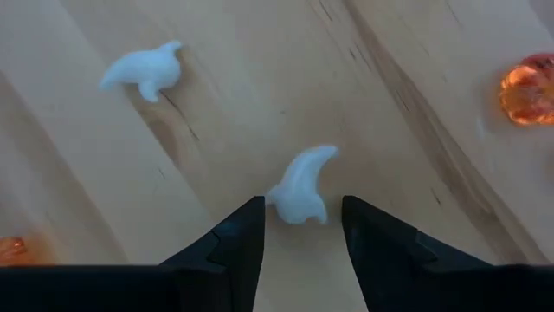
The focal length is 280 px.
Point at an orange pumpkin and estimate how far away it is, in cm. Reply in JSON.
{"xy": [528, 89], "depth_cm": 9.0}
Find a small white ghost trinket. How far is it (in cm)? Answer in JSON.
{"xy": [303, 184], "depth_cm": 10.0}
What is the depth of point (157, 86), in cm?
10.4
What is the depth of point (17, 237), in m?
0.120
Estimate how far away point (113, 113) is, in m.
0.109
